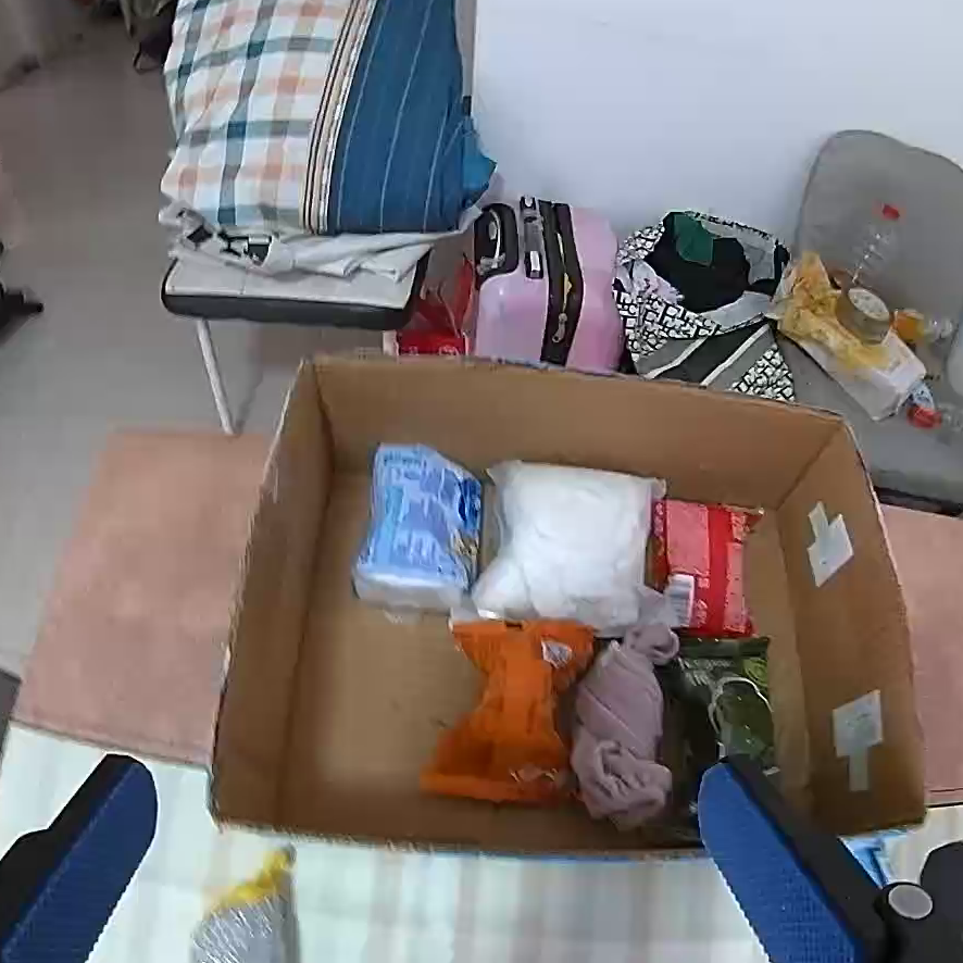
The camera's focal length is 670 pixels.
- How much is the width of the blue pack at pixel (422, 538)?
(A) 662mm
(B) 70mm
(C) 147mm
(D) 313mm
- B
- Not the pixel distance, the real one: how far is the cardboard box at pixel (338, 700) from the blue pack at pixel (422, 538)?
(A) 103mm
(B) 220mm
(C) 468mm
(D) 49mm
- A
- What is the distance between the camera and the cardboard box at pixel (338, 700)?
(A) 372mm
(B) 108mm
(C) 164mm
(D) 247mm
- A
- Which lies at the greater depth: the pink suitcase at pixel (542, 259) or the blue pack at pixel (422, 538)?
(A) the pink suitcase
(B) the blue pack
- A
